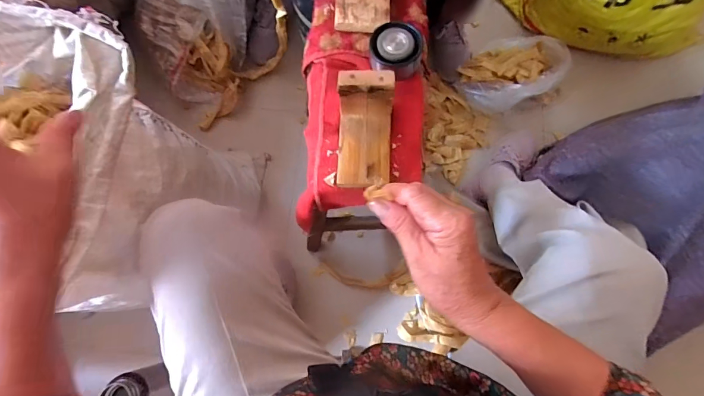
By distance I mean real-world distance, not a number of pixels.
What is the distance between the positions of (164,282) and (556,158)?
76.0 cm

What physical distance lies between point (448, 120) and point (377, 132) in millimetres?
534

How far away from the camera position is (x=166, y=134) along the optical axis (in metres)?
0.57

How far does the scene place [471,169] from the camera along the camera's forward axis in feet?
2.93

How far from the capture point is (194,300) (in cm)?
39.4

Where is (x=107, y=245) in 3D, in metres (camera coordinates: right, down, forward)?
(-0.279, 0.054, 0.423)

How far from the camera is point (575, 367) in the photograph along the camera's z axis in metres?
0.28

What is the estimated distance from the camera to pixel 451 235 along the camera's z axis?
281 mm

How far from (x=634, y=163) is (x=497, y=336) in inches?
23.93

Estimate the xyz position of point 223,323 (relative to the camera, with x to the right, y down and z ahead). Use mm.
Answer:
(-138, 135, 398)

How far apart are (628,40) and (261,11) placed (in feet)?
3.02

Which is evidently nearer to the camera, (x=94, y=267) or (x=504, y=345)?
(x=504, y=345)

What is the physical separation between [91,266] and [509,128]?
0.90 meters

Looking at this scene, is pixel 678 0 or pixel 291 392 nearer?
pixel 291 392

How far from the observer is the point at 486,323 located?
0.29 m

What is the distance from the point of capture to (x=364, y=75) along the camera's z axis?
1.275 feet

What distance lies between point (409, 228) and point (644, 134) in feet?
2.27

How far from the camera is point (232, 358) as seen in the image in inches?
15.56

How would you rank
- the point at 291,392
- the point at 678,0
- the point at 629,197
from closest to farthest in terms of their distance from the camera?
1. the point at 291,392
2. the point at 629,197
3. the point at 678,0

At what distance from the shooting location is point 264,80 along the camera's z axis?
3.244 feet

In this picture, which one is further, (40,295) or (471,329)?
(471,329)

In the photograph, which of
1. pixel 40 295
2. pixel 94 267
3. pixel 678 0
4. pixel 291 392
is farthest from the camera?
pixel 678 0

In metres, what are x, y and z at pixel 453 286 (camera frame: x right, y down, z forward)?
(0.077, 0.067, 0.281)
